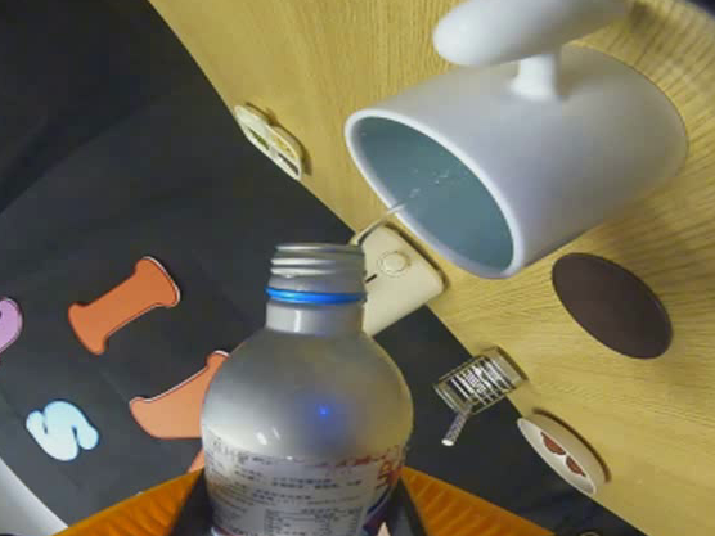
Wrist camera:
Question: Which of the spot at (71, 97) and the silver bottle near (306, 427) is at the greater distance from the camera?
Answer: spot at (71, 97)

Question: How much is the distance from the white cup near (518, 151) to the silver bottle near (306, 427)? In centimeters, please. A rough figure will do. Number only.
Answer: 9

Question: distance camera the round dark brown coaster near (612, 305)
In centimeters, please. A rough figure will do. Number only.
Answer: 23

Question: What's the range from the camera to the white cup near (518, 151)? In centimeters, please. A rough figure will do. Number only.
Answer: 10

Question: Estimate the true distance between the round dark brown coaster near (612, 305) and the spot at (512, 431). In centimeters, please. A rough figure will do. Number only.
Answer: 75

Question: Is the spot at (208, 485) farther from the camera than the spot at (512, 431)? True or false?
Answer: false

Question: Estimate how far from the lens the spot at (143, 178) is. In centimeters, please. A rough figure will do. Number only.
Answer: 83

